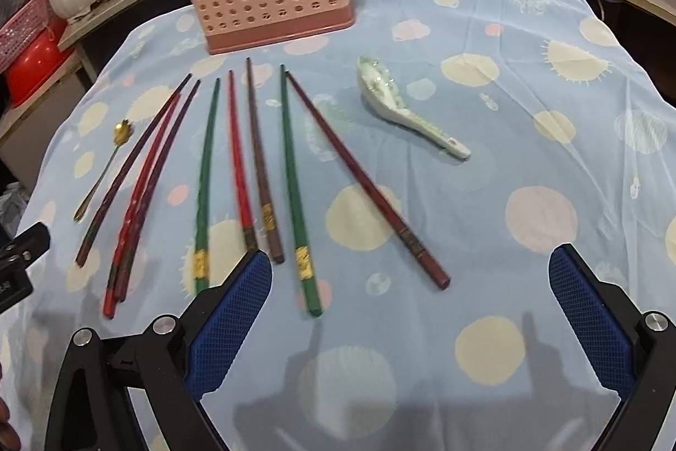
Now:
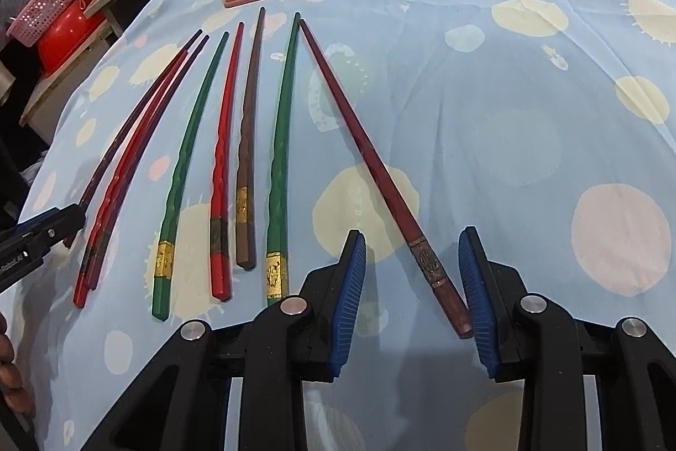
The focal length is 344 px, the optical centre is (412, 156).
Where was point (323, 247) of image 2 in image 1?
[337, 242]
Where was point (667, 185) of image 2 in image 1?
[573, 184]
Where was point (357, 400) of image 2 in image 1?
[377, 339]
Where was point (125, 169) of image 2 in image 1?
[140, 195]
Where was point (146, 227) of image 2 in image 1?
[175, 243]
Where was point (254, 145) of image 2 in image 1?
[267, 173]
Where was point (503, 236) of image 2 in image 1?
[461, 223]
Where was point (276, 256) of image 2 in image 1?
[304, 249]
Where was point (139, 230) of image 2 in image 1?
[167, 245]
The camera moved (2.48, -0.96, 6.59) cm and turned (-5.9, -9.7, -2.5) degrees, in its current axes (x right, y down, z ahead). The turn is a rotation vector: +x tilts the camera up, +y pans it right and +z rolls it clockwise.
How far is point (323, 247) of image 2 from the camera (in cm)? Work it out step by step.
Same point in image 1: (337, 242)
Lens distortion: small
Without the rotation = (337, 242) rotated by (5.9, 9.7, 2.5) degrees = (395, 202)
Parallax in x = 395 - 323 = 72 px
Pixels from centre = 395 - 412 = -17 px
Depth = (focal length · move right - pixels from centre · move ahead) / parallax = (344 · 2.48 - (-17) · 6.59) / 72 = (853.12 - (-112.03)) / 72 = 965.15 / 72 = 13.4 cm
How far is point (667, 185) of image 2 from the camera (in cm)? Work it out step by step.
Same point in image 1: (573, 184)
Lens distortion: too large to triangulate
Estimated depth ≈ 12.2 cm
